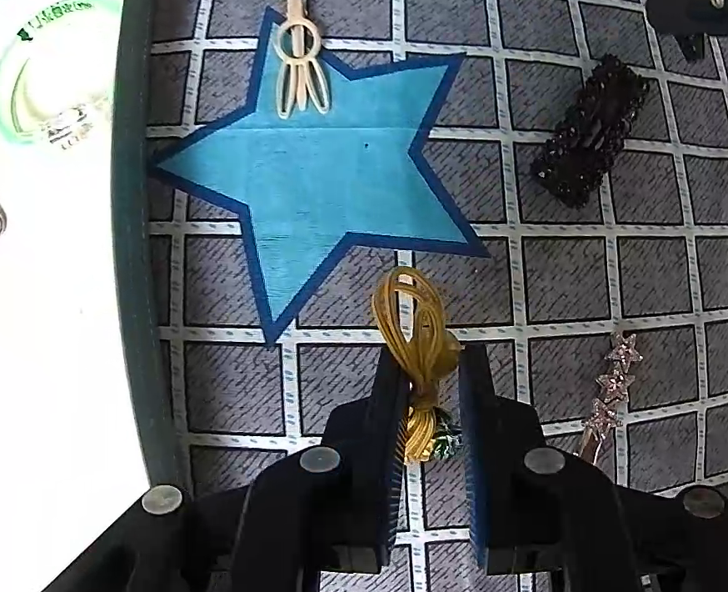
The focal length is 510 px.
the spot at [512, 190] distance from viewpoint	0.192 m.
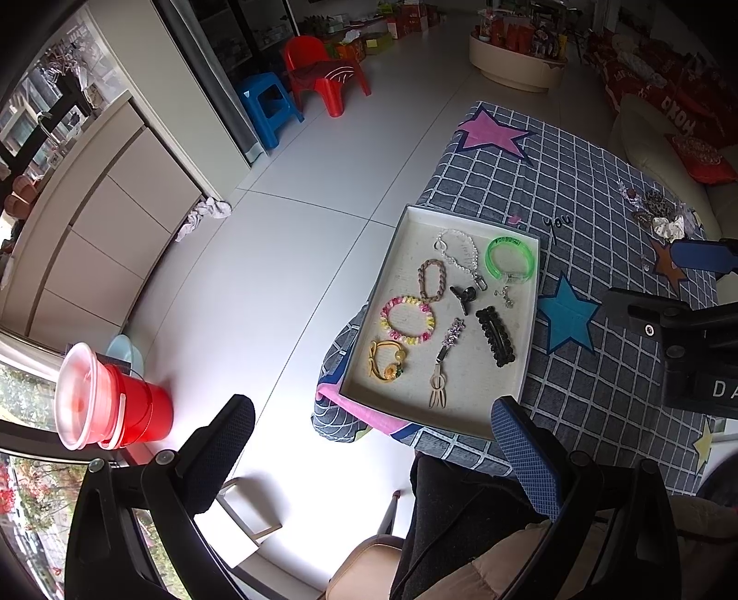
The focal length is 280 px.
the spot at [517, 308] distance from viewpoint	0.355 m.
